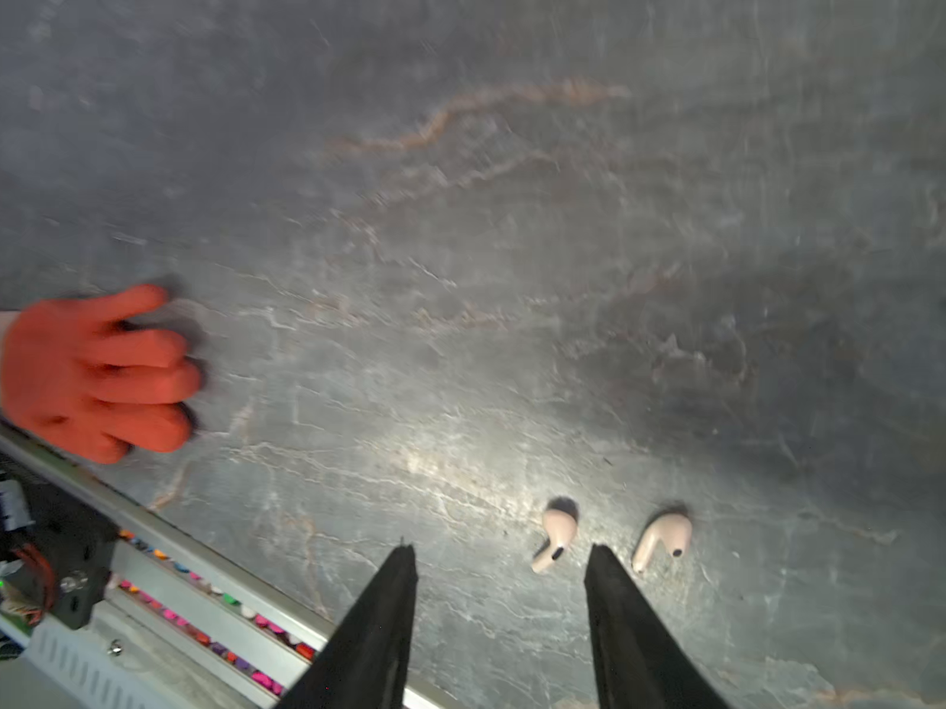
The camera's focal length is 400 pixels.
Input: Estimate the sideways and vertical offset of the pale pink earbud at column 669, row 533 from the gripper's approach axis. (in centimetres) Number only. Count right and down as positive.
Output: (+7.5, +6.0)
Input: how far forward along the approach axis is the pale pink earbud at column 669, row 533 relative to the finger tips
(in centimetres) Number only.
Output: 5.6
